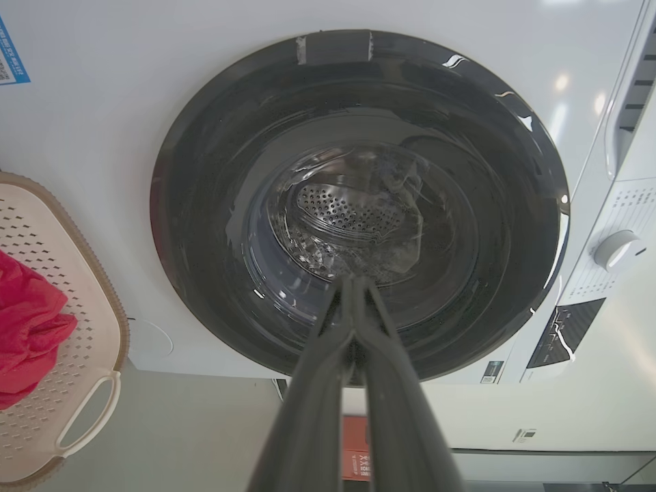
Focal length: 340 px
1. From the camera, how far is point (469, 343)? Answer in mm. Roughly is fine.
468 mm
2. What is the depth value of point (314, 20)? Answer in mm. Roughly is fine.
300 mm
3. At what distance from the camera does point (115, 378) appear? Answer in mm. Roughly is fine.
479 mm
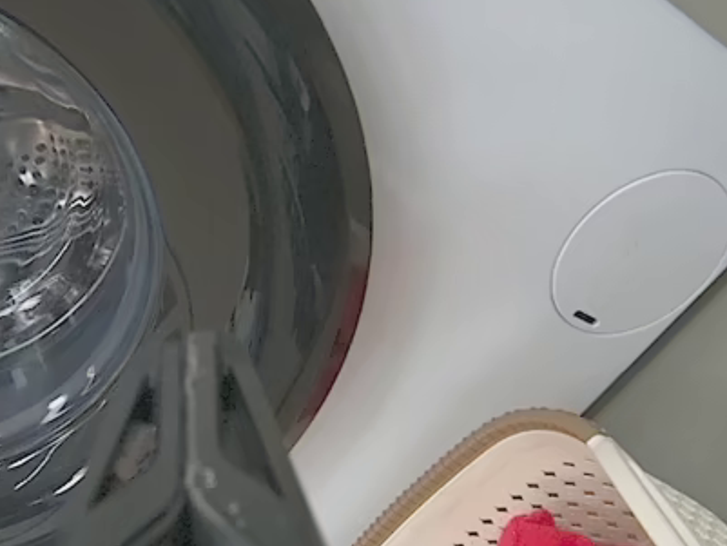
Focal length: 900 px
4. From the camera, how far is point (530, 117)? Answer in mm. Roughly is fine.
452 mm
5. What is the depth value of point (312, 164)? Answer in mm. Roughly is fine.
380 mm
6. At what distance from the camera does point (488, 211) appear? Answer in mm. Roughly is fine.
479 mm
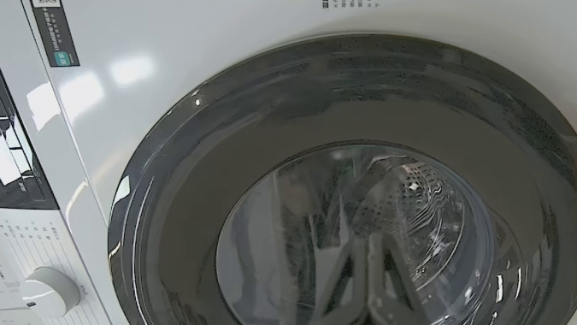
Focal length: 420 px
7. From the camera, how far is point (381, 219)? Answer in mm. Roughly is fine.
461 mm
8. What is the depth value of point (144, 316)? Answer in mm. Roughly is fine.
425 mm
9. At what distance from the camera does point (519, 199) appear? Answer in mm. Roughly is fine.
335 mm
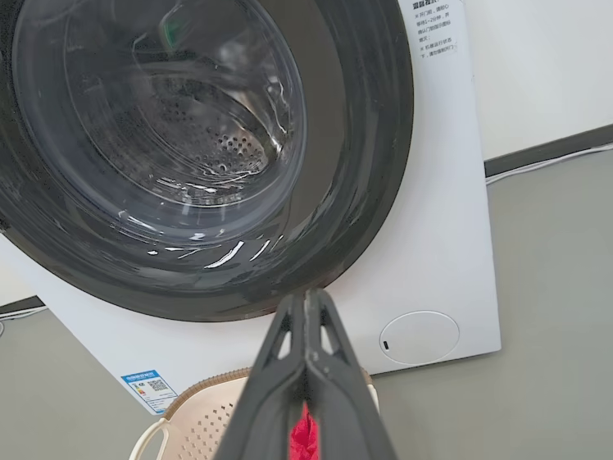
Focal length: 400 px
10. From the camera, how far is point (223, 42)? Answer in mm. Roughly is fine.
390 mm
11. What is the depth value of point (145, 61)? Answer in mm. Roughly is fine.
414 mm
12. At what distance from the camera does point (410, 307) appear? Answer in mm. Roughly is fine.
536 mm
